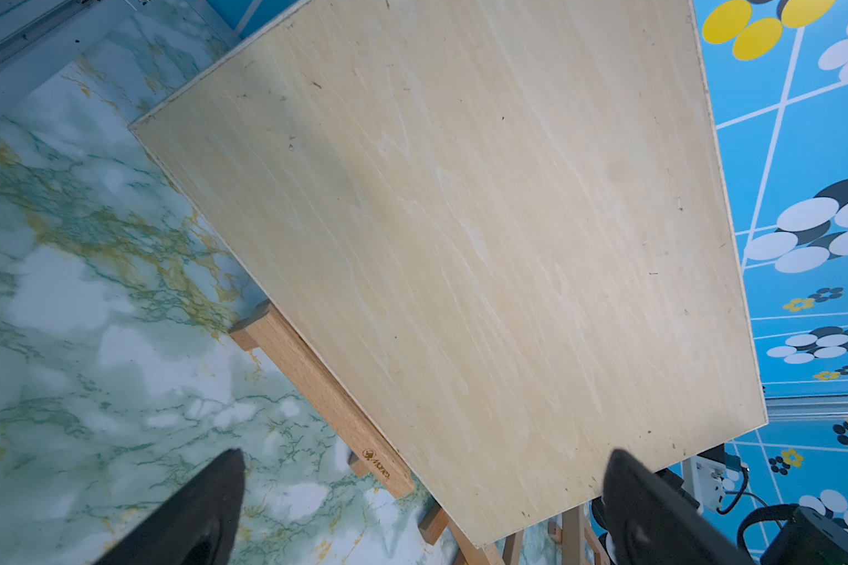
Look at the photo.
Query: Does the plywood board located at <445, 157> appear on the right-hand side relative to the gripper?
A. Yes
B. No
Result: A.
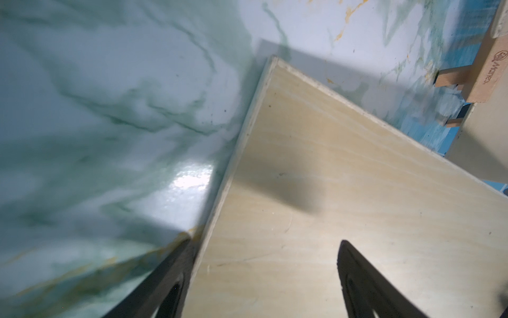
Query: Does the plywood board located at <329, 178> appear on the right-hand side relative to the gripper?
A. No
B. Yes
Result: B.
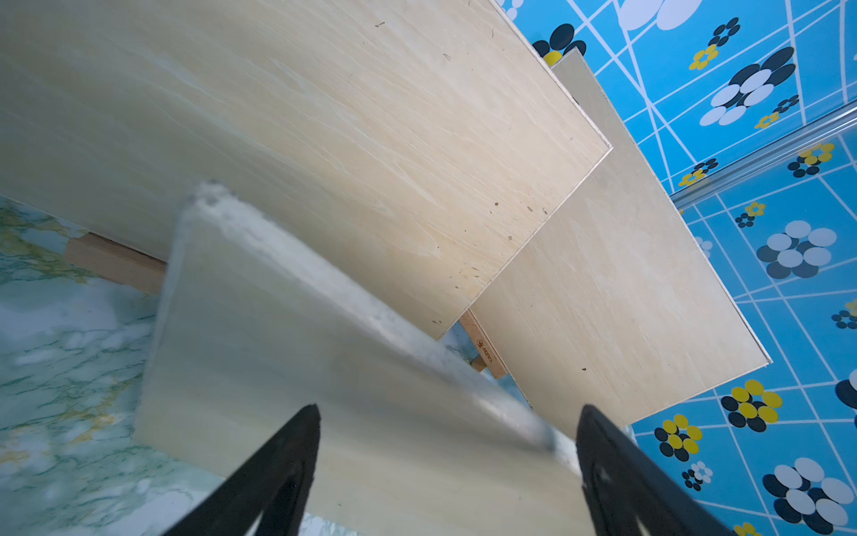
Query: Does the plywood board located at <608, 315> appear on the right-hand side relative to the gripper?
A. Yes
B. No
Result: A.
